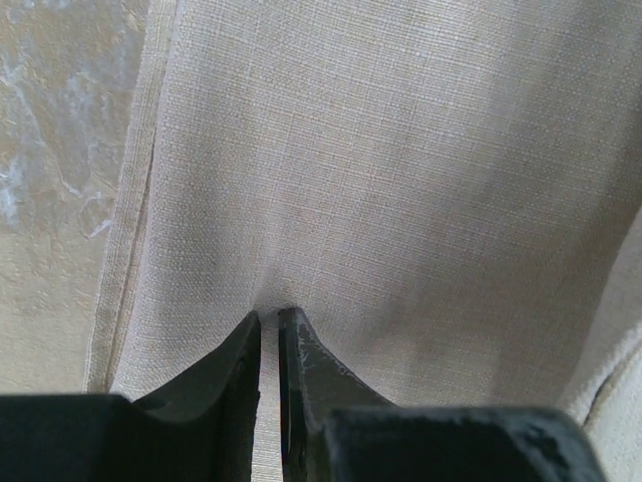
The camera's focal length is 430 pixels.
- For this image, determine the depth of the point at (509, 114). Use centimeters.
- 13.2cm
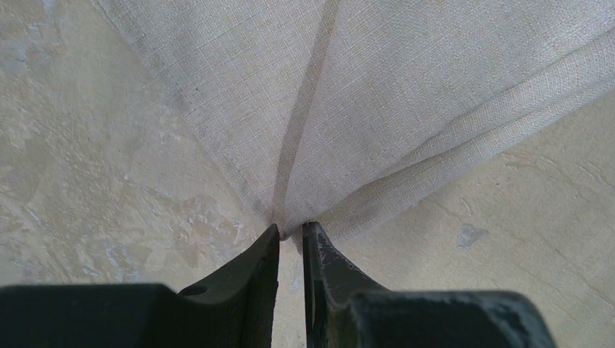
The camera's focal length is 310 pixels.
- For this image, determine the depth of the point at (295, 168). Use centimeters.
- 15.5cm
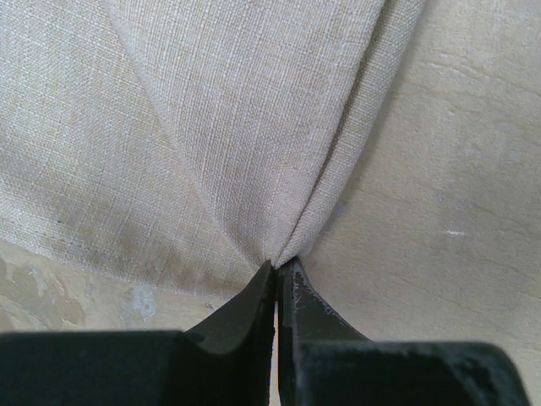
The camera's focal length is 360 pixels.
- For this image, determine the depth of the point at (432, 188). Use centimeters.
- 13.4cm
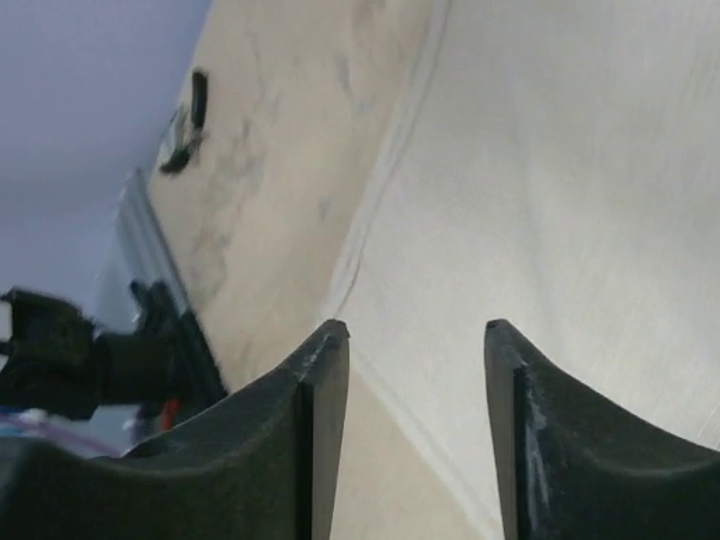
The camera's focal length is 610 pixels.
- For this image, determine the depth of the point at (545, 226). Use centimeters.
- 26.7cm
